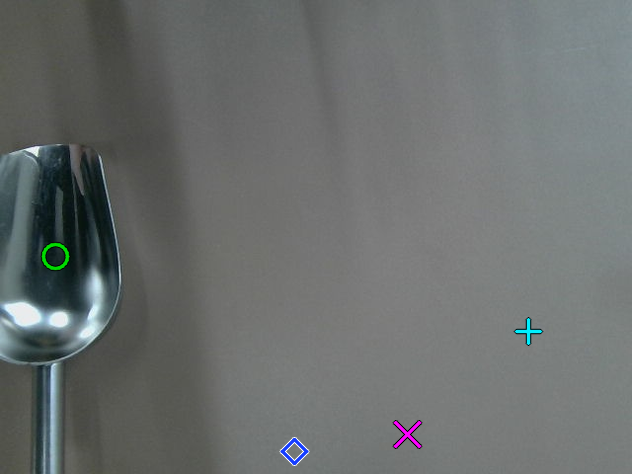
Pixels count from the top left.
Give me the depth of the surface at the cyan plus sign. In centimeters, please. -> ~35.5 cm
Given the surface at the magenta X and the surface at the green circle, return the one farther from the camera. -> the surface at the magenta X
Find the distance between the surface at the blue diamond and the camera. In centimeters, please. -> ~34.5 cm
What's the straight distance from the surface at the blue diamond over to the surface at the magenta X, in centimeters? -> ~8.7 cm
